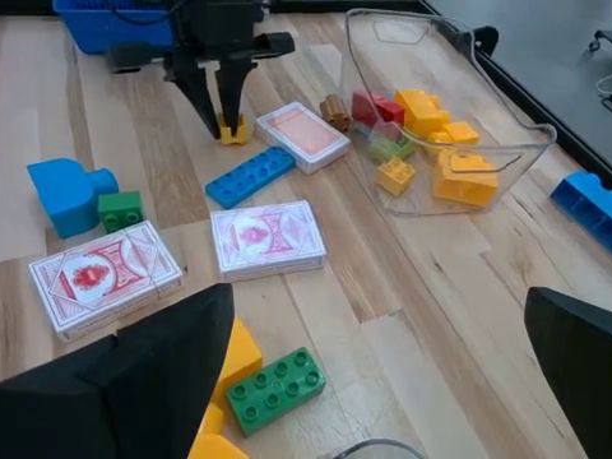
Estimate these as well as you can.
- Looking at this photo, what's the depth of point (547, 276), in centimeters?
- Depth: 40.7 cm.
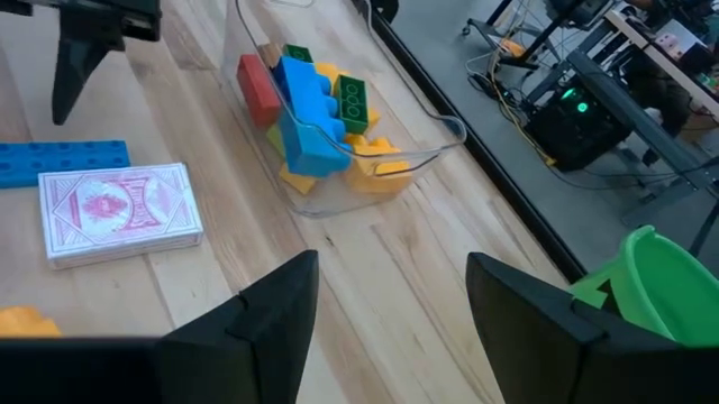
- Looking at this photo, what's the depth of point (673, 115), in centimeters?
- Depth: 258.0 cm.
